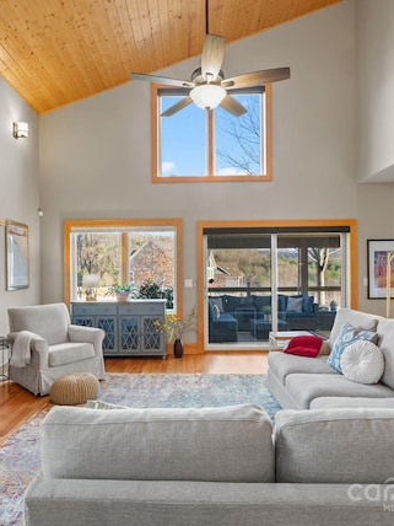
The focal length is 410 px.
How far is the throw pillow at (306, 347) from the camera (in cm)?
384.6
